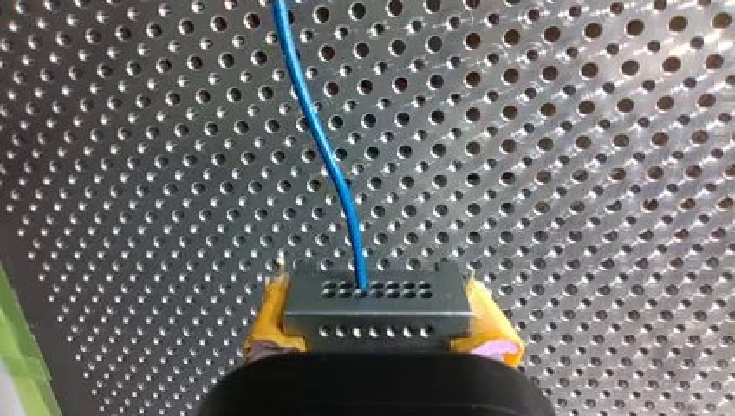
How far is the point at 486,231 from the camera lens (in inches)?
12.96

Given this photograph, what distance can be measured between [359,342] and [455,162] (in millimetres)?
217

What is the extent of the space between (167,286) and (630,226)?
1.052 ft

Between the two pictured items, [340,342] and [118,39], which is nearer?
[340,342]

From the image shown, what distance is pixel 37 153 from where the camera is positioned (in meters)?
0.357

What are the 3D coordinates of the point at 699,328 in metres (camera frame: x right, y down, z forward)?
(0.213, 0.068, 0.339)

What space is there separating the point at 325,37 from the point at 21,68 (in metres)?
0.197

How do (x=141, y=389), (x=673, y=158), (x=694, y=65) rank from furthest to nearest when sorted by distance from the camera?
(x=141, y=389), (x=673, y=158), (x=694, y=65)

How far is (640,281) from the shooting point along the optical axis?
33.0 centimetres

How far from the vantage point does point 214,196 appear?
349mm

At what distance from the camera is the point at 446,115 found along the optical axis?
29.9cm

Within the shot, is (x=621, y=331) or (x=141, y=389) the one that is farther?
(x=141, y=389)

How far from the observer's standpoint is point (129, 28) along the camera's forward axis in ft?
0.999

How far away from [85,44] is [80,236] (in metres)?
0.142

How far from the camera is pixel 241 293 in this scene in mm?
384

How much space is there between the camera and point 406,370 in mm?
82

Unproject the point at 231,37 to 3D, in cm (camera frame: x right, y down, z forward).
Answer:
(-7.8, -10.5, 29.7)
